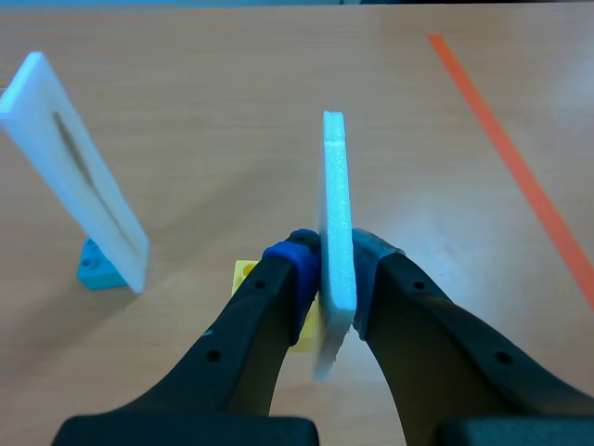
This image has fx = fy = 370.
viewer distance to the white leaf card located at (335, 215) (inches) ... 3.6
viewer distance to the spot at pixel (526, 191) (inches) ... 11.8
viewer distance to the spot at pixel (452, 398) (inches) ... 2.7
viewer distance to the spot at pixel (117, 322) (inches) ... 9.1
